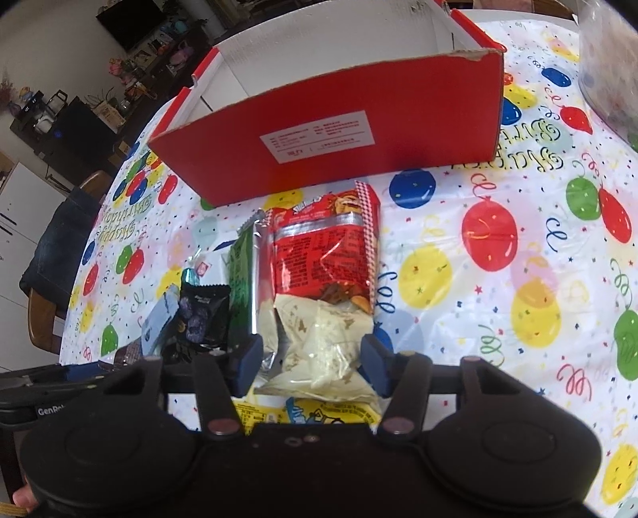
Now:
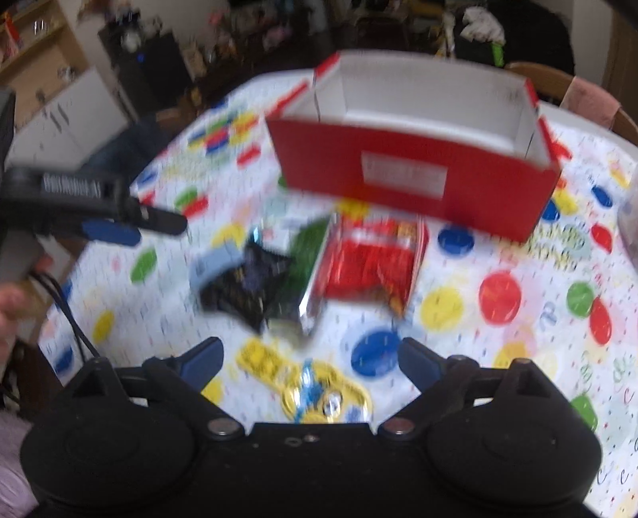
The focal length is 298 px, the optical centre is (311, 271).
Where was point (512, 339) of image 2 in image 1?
[523, 280]
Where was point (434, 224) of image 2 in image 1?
[379, 181]
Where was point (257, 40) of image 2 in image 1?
[163, 71]
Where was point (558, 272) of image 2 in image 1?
[546, 176]
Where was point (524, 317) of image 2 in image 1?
[528, 246]
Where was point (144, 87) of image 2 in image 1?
[73, 159]
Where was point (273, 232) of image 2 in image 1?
[207, 262]
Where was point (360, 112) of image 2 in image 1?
hidden
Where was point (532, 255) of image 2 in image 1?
[509, 167]
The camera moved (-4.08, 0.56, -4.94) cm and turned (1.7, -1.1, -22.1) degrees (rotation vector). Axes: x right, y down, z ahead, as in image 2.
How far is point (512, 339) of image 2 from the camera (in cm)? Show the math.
Match in image 1: (523, 280)
Lens distortion: too large to triangulate
Estimated depth ~ 21.0 cm
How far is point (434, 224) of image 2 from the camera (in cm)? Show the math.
Match in image 1: (379, 181)
Lens distortion: too large to triangulate
Estimated depth ~ 29.0 cm
